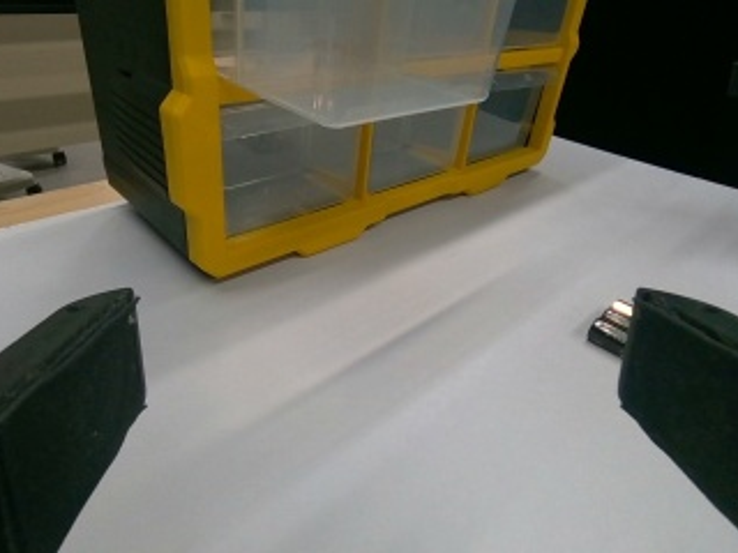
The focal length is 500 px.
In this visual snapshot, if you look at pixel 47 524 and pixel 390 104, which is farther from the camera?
pixel 390 104

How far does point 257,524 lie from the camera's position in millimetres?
178

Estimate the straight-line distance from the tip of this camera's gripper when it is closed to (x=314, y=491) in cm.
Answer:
11.3

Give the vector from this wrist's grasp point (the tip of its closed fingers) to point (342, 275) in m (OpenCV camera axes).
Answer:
(-0.018, -0.007, 0.214)

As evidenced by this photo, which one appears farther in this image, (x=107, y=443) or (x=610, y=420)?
(x=610, y=420)

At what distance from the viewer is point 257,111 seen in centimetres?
26.2

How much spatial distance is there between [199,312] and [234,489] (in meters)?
0.117

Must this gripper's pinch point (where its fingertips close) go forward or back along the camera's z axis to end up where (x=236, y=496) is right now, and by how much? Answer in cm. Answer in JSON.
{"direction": "forward", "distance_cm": 7.2}

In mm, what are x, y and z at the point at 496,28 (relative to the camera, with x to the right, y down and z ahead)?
(62, -121, 248)

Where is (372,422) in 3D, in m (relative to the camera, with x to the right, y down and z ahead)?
(0.001, 0.066, 0.226)

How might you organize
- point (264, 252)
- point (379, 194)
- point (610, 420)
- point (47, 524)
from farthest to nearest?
1. point (379, 194)
2. point (264, 252)
3. point (610, 420)
4. point (47, 524)

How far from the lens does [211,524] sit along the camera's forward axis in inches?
6.89

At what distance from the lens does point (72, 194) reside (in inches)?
15.97

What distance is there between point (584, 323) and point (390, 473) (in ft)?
0.558

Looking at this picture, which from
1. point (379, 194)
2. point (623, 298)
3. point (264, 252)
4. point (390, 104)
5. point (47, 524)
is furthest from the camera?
point (379, 194)

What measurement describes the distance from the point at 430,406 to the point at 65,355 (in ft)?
0.638

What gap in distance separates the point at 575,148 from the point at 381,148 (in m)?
0.345

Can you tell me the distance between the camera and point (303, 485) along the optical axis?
0.194 meters

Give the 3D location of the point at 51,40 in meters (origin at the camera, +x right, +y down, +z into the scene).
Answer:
(-0.735, -0.550, 1.085)

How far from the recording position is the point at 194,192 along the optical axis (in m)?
0.255

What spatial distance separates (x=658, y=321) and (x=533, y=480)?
0.150 metres

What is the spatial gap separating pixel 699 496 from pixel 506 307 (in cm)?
13.3

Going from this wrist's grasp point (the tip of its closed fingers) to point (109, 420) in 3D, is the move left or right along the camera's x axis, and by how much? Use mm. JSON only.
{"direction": "left", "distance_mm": 41}

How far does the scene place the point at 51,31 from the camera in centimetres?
107.7

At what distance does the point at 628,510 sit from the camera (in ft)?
0.677

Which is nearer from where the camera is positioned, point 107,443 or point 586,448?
point 107,443

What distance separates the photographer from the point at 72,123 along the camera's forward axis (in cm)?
119.2
